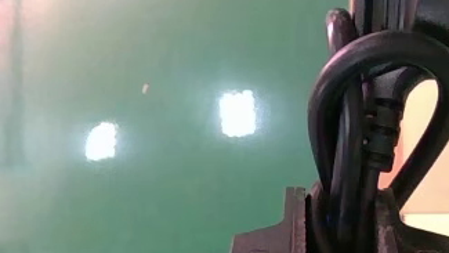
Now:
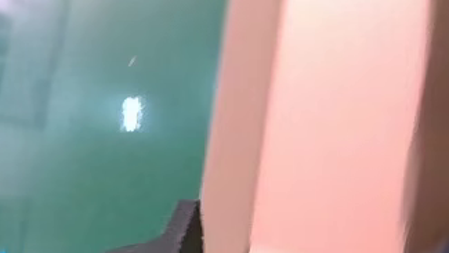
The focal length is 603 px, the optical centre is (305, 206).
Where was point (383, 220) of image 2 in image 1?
out of view
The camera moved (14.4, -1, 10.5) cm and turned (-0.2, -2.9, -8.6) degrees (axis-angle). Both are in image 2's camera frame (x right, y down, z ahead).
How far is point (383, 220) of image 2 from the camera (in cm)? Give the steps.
Match in image 1: out of view, so can't triangulate
Estimated depth ≈ 28.5 cm
